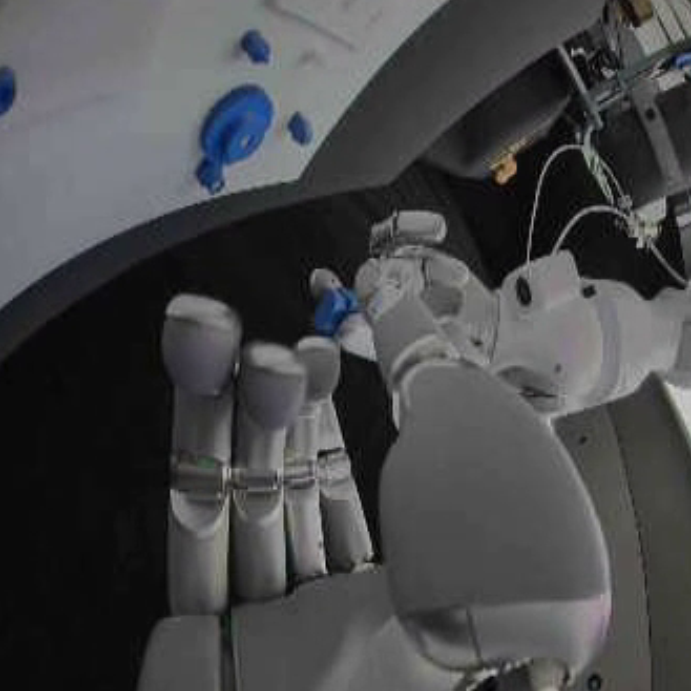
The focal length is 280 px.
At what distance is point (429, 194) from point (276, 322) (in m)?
1.816

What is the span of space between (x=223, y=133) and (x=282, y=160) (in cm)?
12.2

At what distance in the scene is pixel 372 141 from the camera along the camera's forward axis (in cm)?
42.8

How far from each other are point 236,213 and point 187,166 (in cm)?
13.6

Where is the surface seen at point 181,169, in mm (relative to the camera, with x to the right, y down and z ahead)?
(-133, -118, 199)

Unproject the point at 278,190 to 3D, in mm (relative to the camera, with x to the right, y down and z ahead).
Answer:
(-92, -170, 367)

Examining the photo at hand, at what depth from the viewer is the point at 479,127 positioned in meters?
1.057

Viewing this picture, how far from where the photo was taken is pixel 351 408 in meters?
0.922

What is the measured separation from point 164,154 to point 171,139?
0.011 m

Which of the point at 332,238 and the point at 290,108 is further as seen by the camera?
the point at 332,238

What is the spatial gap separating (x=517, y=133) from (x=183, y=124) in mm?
1395

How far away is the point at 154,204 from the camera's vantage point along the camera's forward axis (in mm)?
204

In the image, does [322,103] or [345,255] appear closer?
[322,103]

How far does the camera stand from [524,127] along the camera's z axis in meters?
0.996

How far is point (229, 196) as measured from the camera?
11.60 inches

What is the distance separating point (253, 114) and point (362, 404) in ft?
2.734

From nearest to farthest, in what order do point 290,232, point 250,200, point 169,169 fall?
point 169,169
point 250,200
point 290,232

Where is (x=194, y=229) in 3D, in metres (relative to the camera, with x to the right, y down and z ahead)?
(-0.171, -0.109, 0.294)

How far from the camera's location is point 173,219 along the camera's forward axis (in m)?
0.246

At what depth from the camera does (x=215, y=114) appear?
17.3 cm

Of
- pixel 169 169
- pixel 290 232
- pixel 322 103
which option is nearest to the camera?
pixel 169 169

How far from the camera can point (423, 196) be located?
201.8cm
